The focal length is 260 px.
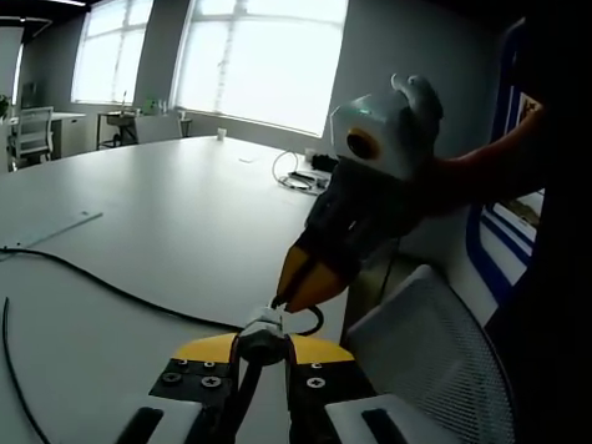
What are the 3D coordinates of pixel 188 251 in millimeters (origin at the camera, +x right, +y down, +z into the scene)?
(-209, 59, 486)

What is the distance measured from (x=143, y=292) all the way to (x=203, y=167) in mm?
824

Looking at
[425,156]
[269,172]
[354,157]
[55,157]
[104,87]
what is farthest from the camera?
[104,87]

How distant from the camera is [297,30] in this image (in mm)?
2114

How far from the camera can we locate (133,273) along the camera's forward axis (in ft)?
1.23

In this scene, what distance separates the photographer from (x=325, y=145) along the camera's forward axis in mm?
2426

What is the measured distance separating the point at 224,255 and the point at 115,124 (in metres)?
3.01

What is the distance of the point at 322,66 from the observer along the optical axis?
2.20 metres

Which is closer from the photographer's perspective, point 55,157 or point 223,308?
point 223,308

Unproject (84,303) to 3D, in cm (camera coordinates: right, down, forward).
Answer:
(-30.0, 12.2, 27.5)

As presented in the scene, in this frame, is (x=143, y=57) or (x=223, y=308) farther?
(x=143, y=57)

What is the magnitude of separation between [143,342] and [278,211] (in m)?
0.59

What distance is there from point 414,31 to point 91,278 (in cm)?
276.1

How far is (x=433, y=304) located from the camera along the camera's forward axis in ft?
0.93

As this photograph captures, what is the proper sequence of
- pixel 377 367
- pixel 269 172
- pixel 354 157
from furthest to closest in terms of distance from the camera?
pixel 269 172 → pixel 377 367 → pixel 354 157

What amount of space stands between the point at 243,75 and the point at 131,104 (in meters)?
1.67

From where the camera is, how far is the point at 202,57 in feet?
7.85

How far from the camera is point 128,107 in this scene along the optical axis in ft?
8.99

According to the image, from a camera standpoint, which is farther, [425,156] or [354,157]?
[354,157]

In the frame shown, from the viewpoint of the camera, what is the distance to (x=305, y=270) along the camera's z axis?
20.9 cm

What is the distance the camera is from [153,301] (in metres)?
0.34

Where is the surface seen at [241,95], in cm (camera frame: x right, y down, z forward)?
(-53.8, -131.5, 246.8)

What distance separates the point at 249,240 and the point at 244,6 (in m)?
2.83
